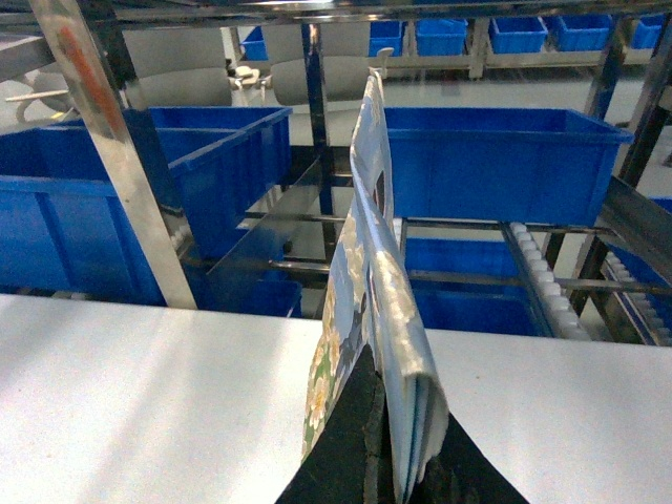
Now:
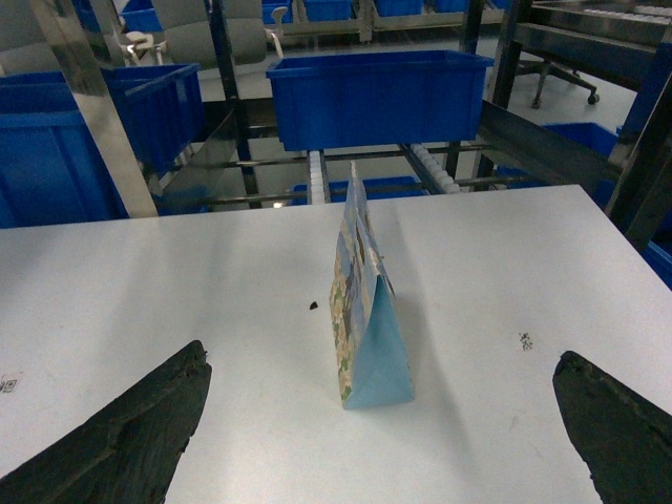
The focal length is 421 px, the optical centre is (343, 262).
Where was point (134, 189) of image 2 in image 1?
[173, 280]
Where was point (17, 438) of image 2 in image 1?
out of view
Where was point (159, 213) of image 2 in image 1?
[197, 305]
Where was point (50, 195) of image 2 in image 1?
[100, 262]
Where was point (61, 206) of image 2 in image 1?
[110, 273]
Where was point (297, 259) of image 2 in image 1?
hidden
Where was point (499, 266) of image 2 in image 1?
[622, 488]
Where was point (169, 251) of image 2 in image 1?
[194, 363]
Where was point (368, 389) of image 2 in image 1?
out of view
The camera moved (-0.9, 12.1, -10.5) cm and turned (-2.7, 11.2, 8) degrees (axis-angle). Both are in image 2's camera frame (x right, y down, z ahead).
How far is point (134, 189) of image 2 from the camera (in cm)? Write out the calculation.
Match in image 1: (173, 280)
Lens distortion: small
With the camera's turn undone = (173, 280) rotated by (2.7, -11.2, -8) degrees = (72, 293)
Disparity in y = 293 − 189 = 104 px
Pixels from centre = 293 − 262 = 31 px
Depth = (focal length × move down − pixels from centre × move ahead) ÷ disparity = (421 × 12.1 − 31 × (-10.5)) ÷ 104 = (5094.1 − (-325.5)) ÷ 104 = 5419.6 ÷ 104 = 52.1 cm
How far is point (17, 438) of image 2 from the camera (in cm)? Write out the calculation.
Match in image 1: out of view, so can't triangulate
Depth ≈ 33.3 cm
